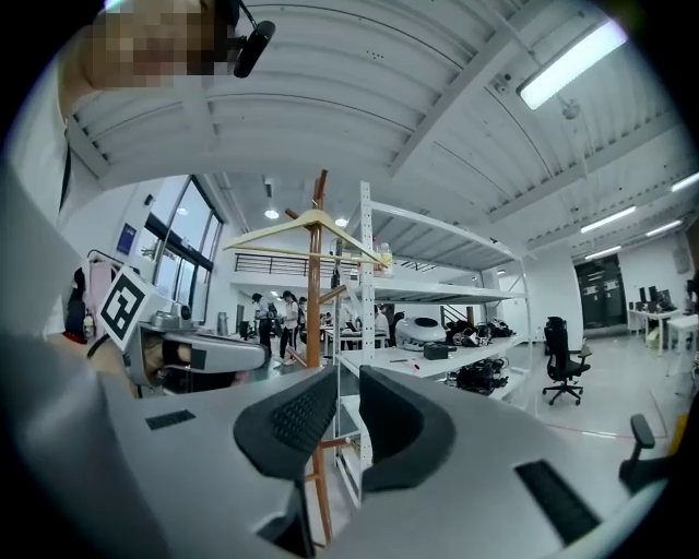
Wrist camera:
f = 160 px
Which object has the greater depth, the surface at <468, 257> or the surface at <344, 405>? Answer in a sentence. Answer: Of the two, the surface at <468, 257> and the surface at <344, 405>, the farther is the surface at <468, 257>.
For the surface at <497, 214> and the surface at <475, 380>, whose distance to the camera is larger? Answer in a sentence. Answer: Of the surface at <497, 214> and the surface at <475, 380>, the more remote from the camera is the surface at <497, 214>.
What depth does the camera see the surface at <494, 264> at? Give it in meters. Roughly is fine. Answer in a sentence. Answer: Looking through the camera, the surface at <494, 264> is about 1.7 m away.
How far is the surface at <452, 359> from where the picture was taken? Give it in meters. Roughly is fine. Answer in a sentence. Answer: Looking through the camera, the surface at <452, 359> is about 0.8 m away.
Find the depth of the surface at <378, 145>. Give it in meters. Roughly is fine. Answer in a sentence. Answer: The surface at <378, 145> appears at a camera distance of 1.4 m.
Let me check the distance from the surface at <344, 405> to the surface at <475, 380>. Give it in meters. Roughly is fine. Answer in a sentence. Answer: Measured in 3D, the distance from the surface at <344, 405> to the surface at <475, 380> is 1.1 m.
